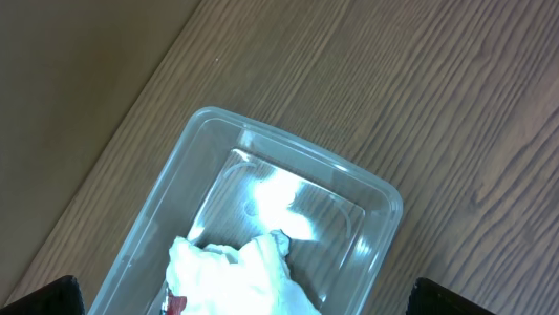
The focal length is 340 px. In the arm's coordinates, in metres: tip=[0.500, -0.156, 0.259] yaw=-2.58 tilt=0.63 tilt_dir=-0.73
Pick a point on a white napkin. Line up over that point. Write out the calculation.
White napkin: at (250, 314)
Spot straight below the gripper: (295, 249)
Offset right in the picture: about -0.041 m
Offset up in the picture: about -0.057 m
Picture right, in the arm's axes = (cos(yaw), sin(yaw)) = (cos(-2.58), sin(-2.58)) = (-0.846, -0.533)
Picture up, in the arm's axes = (-sin(yaw), cos(yaw)) = (0.533, -0.846)
Move = offset right * picture right + offset up * picture up = -0.041 * (-0.846, -0.533) + (-0.057) * (0.533, -0.846) = (0.004, 0.070) m
Goal = tip + move = (0.500, -0.156) + (0.004, 0.070) = (0.504, -0.086) m
Distance to move = sqrt(0.004^2 + 0.070^2) = 0.070 m
Lined up before moving (within 0.02 m)? 0.070 >= 0.02, so no
